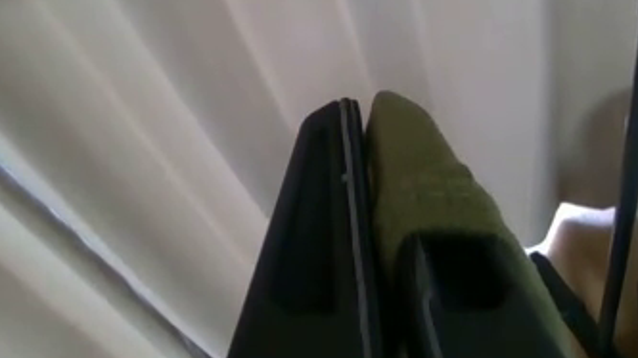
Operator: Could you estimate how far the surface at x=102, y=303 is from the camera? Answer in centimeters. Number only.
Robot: 85.0
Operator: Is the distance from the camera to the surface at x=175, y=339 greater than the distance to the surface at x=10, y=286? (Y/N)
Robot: Y
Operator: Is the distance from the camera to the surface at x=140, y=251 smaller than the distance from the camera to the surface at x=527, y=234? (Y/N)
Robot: Y
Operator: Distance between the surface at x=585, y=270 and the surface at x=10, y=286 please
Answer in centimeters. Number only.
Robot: 93.7
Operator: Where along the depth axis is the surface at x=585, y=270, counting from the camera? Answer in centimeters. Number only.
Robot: 113.8
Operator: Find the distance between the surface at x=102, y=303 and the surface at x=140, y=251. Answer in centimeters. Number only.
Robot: 10.0
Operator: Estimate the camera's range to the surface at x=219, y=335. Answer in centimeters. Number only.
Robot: 101.8
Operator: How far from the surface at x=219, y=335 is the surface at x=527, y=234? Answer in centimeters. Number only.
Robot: 57.4
